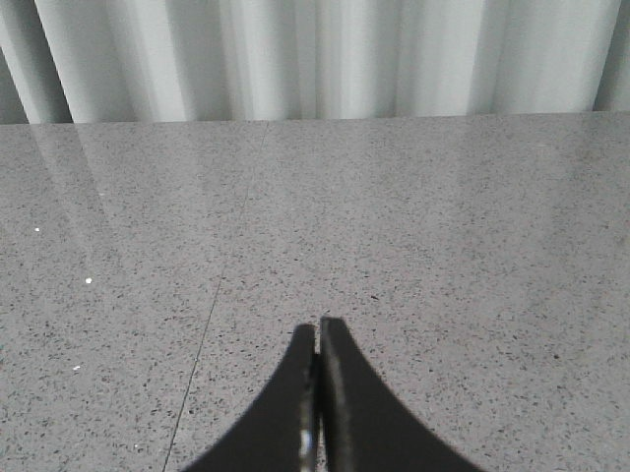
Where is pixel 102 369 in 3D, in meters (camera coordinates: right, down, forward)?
(-0.140, 0.097, 0.326)

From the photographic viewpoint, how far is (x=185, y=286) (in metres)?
0.39

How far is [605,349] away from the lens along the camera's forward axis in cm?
32.5

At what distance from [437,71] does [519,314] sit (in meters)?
0.40

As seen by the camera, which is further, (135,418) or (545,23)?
(545,23)

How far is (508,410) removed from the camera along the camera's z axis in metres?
0.29

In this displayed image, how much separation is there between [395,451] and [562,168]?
54.4 cm

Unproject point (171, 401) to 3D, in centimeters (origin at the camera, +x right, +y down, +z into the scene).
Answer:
(-8.7, 11.0, 30.3)

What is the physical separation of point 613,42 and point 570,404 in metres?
0.54

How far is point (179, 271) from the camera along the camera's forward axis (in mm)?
407

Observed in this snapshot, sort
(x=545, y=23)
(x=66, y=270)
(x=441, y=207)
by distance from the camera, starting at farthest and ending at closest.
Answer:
(x=545, y=23) > (x=441, y=207) > (x=66, y=270)

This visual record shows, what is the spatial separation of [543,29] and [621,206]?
27.2 cm

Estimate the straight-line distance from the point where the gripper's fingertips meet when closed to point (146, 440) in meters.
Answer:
0.21

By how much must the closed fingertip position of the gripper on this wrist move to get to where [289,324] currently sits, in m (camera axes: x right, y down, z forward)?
(-0.019, 0.041, 0.237)

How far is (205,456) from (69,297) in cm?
36.8

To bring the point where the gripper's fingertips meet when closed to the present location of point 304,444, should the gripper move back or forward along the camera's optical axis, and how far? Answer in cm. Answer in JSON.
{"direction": "back", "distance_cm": 4.9}

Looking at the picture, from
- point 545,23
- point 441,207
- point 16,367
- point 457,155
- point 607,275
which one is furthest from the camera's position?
point 545,23

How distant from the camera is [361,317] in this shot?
0.36 m

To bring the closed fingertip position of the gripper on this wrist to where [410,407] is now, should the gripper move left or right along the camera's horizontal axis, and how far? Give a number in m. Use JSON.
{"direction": "right", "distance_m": 0.057}

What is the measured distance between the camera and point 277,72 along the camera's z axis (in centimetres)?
64.6

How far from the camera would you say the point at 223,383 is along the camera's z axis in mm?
312

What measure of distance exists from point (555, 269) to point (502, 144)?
240 mm

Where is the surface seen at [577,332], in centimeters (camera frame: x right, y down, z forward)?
(18.4, 7.5, 33.8)

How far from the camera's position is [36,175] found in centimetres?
56.5

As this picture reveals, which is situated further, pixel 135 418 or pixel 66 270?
pixel 66 270

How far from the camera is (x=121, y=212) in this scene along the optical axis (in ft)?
1.60

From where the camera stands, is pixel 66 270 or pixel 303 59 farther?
pixel 303 59
